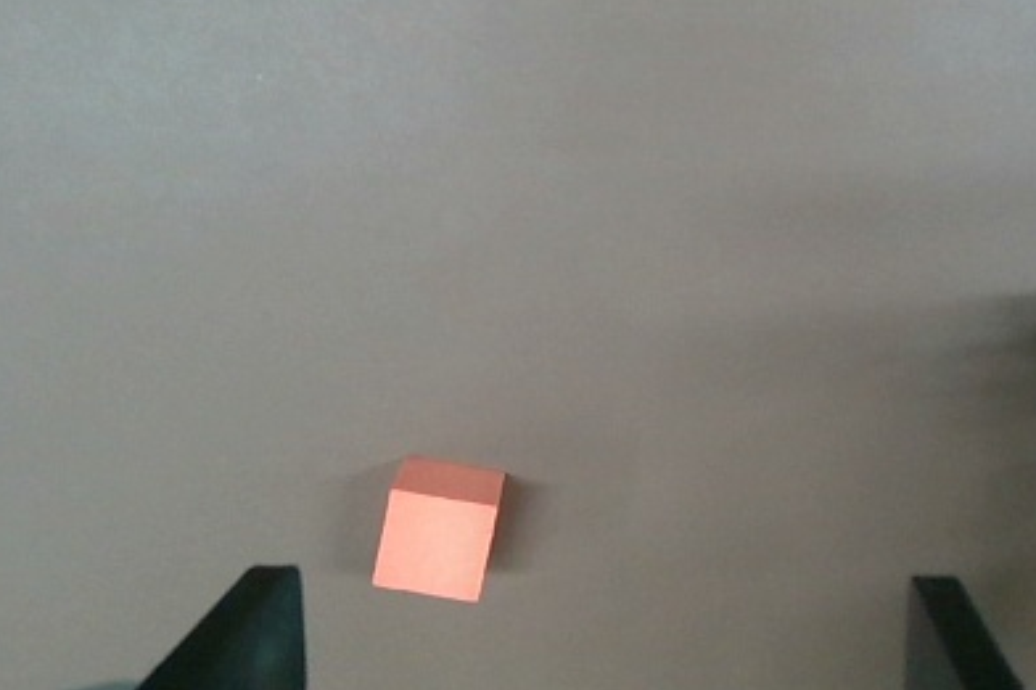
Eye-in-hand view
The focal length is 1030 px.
the orange block near 442,506 depth value: 58.9 cm
the orange block near 442,506 width: 6.4 cm
